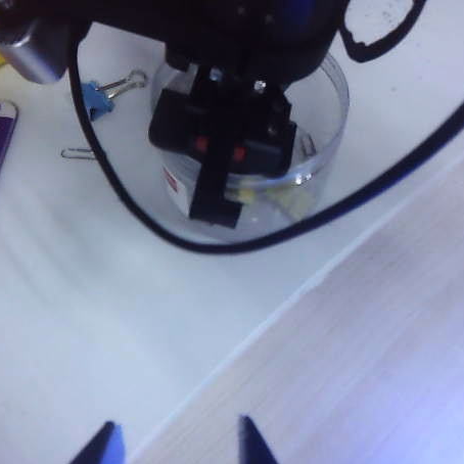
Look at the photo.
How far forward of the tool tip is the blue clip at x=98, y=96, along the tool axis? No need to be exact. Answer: Close to 0.25 metres.
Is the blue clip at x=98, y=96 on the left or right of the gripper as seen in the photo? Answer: Left for the blue clip at x=98, y=96.
